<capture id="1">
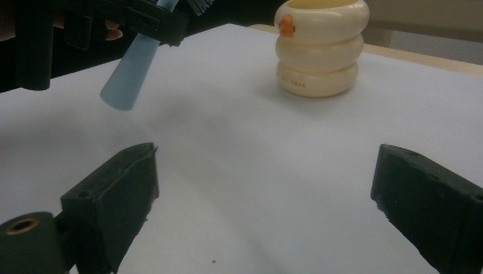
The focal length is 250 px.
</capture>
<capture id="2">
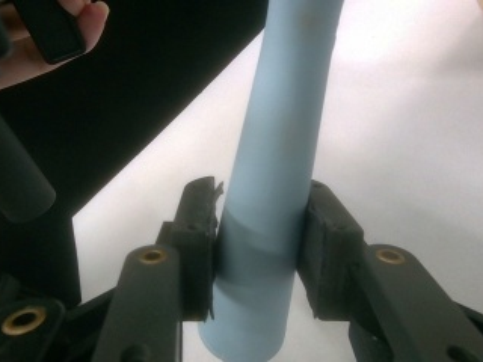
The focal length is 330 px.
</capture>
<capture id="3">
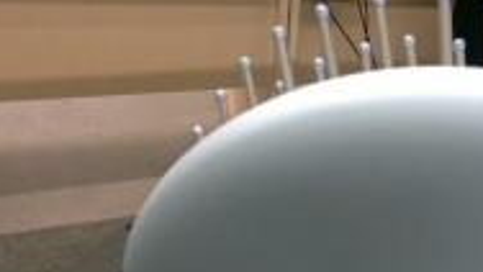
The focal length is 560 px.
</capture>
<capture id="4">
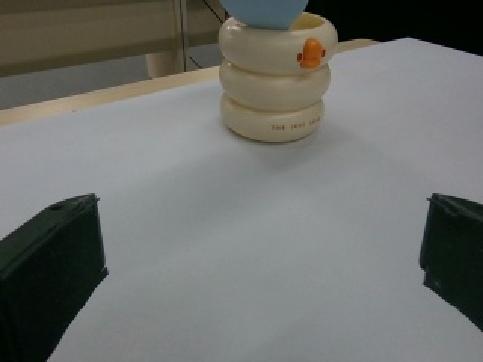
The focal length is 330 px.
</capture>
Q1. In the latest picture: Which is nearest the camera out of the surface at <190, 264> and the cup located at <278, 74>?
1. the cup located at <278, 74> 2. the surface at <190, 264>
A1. 2

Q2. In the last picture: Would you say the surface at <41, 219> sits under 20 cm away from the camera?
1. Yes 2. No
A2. 1

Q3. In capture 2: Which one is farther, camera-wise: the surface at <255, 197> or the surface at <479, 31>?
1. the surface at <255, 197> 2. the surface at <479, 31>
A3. 2

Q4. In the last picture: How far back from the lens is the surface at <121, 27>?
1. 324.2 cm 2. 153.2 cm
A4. 2

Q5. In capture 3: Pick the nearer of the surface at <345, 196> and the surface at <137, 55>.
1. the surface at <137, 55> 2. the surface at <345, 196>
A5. 2

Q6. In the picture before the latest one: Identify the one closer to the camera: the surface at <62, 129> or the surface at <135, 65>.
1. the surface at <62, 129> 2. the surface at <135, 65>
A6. 2

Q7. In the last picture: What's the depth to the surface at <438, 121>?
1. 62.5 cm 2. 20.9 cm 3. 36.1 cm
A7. 3

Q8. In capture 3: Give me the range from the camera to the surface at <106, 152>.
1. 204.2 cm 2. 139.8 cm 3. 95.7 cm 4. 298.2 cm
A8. 1

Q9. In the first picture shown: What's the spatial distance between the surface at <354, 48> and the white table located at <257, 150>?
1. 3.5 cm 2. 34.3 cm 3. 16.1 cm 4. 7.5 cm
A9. 3

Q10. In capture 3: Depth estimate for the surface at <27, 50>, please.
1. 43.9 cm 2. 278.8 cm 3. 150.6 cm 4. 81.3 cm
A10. 3

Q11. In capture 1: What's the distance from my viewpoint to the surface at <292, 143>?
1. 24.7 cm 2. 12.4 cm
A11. 1

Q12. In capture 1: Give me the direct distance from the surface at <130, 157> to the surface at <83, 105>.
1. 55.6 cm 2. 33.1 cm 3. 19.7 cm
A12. 2

